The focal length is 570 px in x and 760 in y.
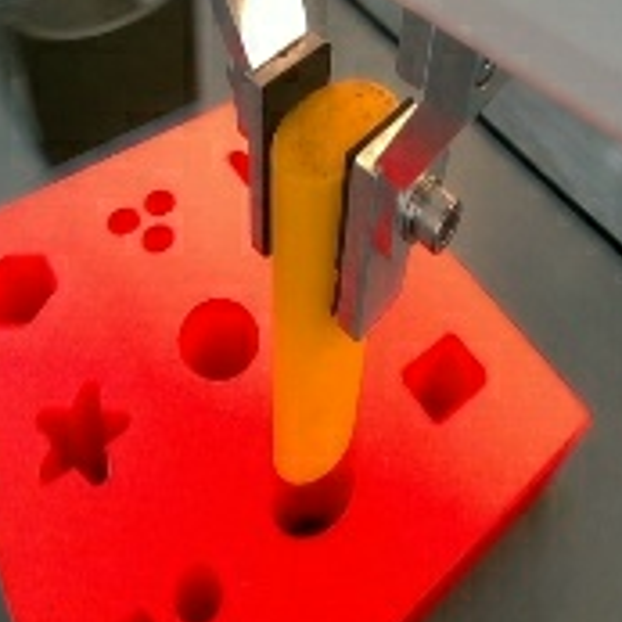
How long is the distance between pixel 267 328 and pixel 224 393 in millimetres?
33

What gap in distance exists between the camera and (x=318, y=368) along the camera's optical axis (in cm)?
15.7

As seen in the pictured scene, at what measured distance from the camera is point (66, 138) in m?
0.369

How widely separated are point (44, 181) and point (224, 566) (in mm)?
255

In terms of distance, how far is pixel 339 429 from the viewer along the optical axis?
0.591ft

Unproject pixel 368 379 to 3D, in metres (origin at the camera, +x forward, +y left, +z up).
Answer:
(0.248, -0.025, -0.023)

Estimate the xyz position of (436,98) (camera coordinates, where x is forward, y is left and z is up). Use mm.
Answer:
(105, -23, 28)

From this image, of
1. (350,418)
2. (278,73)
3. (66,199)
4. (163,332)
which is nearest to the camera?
(278,73)

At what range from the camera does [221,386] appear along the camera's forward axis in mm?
238

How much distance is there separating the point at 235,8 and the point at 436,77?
0.047m

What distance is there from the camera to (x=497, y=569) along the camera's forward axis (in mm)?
262

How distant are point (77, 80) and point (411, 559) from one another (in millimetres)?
296

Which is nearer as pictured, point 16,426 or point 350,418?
point 350,418

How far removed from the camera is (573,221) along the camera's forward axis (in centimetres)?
39.7

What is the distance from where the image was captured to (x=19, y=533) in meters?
0.195

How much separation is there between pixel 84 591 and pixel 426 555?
4.91 inches

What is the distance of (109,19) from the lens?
0.436 m

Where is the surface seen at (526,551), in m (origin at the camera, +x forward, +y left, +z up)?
(0.268, -0.104, -0.087)

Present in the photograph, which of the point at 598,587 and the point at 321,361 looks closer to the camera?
the point at 321,361

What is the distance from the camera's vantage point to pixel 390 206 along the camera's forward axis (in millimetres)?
113

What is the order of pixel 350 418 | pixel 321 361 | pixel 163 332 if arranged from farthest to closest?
pixel 163 332, pixel 350 418, pixel 321 361

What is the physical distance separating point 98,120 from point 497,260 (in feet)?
0.889

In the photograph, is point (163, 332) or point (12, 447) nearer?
point (12, 447)
